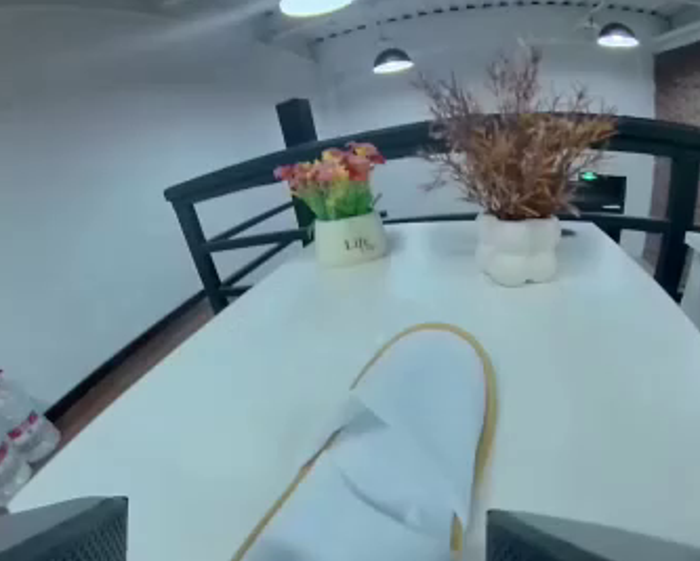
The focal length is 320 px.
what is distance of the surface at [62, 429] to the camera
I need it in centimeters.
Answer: 133.2 cm
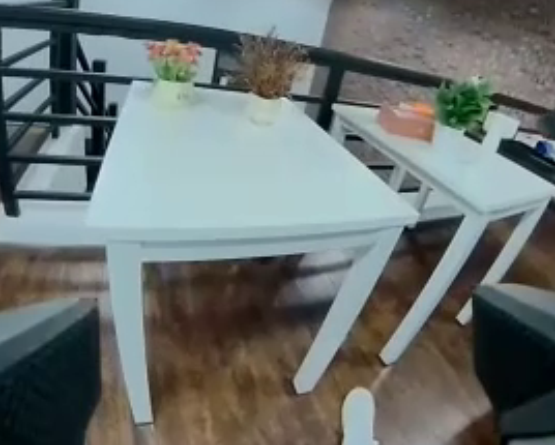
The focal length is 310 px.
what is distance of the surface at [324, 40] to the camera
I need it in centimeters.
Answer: 603.3 cm
